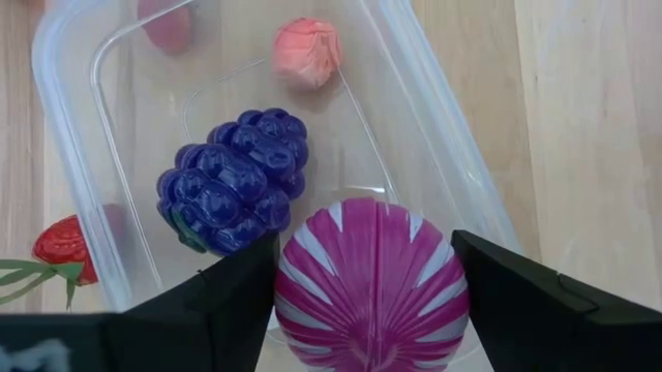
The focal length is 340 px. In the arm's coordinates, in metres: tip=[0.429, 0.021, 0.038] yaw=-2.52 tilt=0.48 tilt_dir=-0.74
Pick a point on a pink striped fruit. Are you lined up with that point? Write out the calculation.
Pink striped fruit: pixel (373, 295)
Spot straight below the gripper: (365, 244)
Gap right in the image ~ 0.002 m
Gap up in the image ~ -0.010 m
Image right, in the arm's axes = (cos(yaw), sin(yaw)) = (cos(-2.52), sin(-2.52)) = (-0.813, -0.582)
Image up, in the arm's axes = (-sin(yaw), cos(yaw)) = (0.582, -0.813)
Move = gap right * image right + gap up * image up = 0.002 * (-0.813, -0.582) + (-0.010) * (0.582, -0.813) = (-0.007, 0.007) m
New position = tip + move = (0.429, 0.021) + (-0.007, 0.007) = (0.422, 0.028) m
Length of the move = sqrt((-0.007)**2 + 0.007**2) = 0.010 m
Lined up (within 0.02 m)? 0.010 < 0.02, so yes
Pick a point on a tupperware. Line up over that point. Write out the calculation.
Tupperware: pixel (137, 99)
Spot straight below the gripper: (365, 244)
Gap right in the image ~ -0.112 m
Gap up in the image ~ 0.067 m
Image right, in the arm's axes = (cos(yaw), sin(yaw)) = (cos(-2.52), sin(-2.52)) = (-0.813, -0.582)
Image up, in the arm's axes = (-sin(yaw), cos(yaw)) = (0.582, -0.813)
Move = gap right * image right + gap up * image up = -0.112 * (-0.813, -0.582) + 0.067 * (0.582, -0.813) = (0.130, 0.011) m
New position = tip + move = (0.429, 0.021) + (0.130, 0.011) = (0.559, 0.032) m
Length of the move = sqrt(0.130**2 + 0.011**2) = 0.130 m
Lined up to begin with (within 0.02 m)? 0.130 >= 0.02, so no
